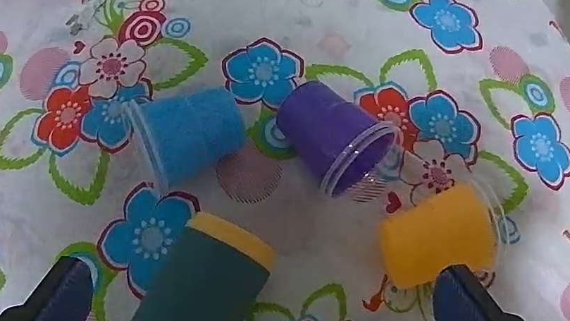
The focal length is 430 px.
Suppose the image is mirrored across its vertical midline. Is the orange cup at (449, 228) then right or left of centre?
Left
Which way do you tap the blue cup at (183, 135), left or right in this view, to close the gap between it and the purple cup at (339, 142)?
Right
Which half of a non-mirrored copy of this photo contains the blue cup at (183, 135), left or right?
Left
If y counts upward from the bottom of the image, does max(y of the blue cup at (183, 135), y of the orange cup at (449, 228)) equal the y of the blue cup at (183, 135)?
Yes
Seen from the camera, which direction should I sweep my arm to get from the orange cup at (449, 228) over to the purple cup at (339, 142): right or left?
Left
